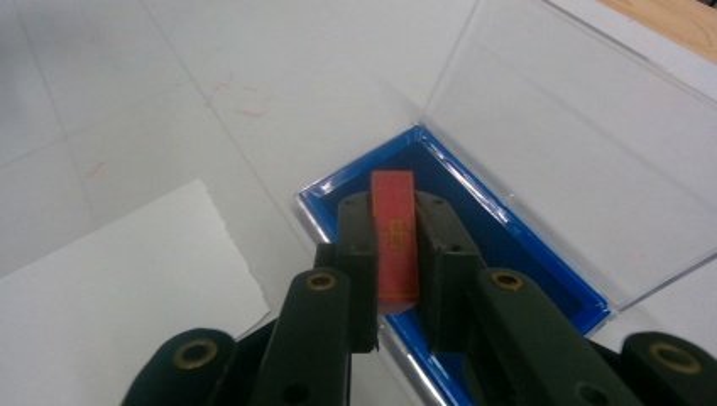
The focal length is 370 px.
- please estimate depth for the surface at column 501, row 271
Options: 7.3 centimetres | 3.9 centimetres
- 7.3 centimetres
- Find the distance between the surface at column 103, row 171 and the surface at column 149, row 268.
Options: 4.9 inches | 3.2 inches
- 3.2 inches
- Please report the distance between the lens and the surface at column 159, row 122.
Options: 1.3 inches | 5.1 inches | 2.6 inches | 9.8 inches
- 9.8 inches
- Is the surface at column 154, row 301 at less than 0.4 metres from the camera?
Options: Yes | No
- Yes
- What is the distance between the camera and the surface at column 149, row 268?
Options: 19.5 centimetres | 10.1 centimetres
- 19.5 centimetres
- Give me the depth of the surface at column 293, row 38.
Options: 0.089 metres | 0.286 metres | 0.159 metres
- 0.286 metres
